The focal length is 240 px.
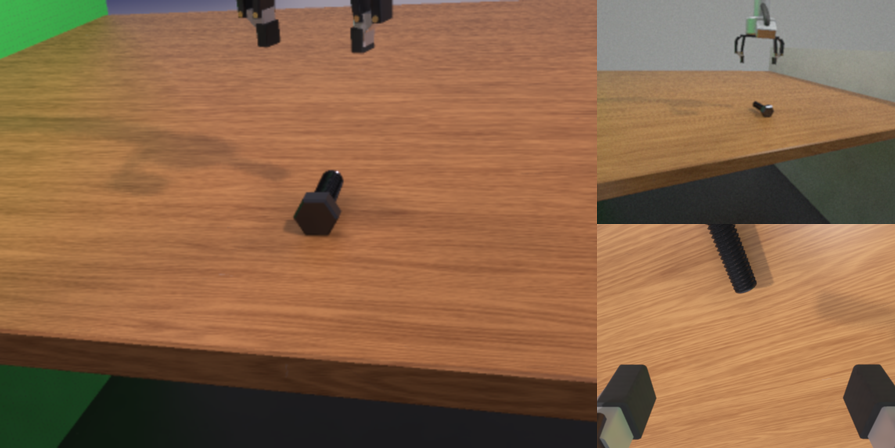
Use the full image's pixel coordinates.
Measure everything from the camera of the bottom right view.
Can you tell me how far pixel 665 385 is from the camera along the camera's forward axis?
0.928ft

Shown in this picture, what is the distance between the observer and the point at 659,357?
25.8 cm

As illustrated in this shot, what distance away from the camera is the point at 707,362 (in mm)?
263

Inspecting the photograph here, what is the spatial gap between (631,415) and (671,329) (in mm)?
168

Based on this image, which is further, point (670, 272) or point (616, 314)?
point (616, 314)

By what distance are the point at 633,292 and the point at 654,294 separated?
19mm

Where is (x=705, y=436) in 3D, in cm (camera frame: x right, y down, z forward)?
(-5.8, 14.3, 34.3)

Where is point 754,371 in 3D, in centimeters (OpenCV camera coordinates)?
(0.9, 4.0, 27.0)

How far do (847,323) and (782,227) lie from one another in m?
0.112

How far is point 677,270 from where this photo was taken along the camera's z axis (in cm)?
20.3

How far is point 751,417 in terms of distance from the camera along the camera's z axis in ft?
1.043

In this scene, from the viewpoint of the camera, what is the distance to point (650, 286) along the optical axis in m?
0.212

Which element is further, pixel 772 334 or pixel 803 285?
pixel 772 334

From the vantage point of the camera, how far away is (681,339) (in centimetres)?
24.5

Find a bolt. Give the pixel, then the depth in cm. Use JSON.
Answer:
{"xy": [728, 247], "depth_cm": 16.9}

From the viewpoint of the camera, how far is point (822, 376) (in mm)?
275

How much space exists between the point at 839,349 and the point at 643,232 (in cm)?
21.2
